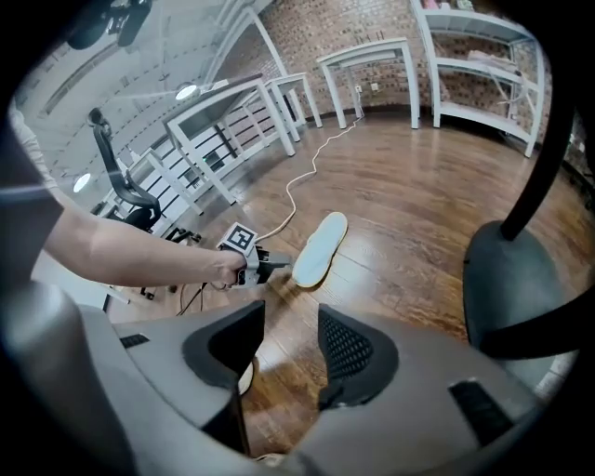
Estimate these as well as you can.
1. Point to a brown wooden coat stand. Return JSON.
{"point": null}
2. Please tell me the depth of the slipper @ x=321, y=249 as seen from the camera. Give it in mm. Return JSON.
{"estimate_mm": 476}
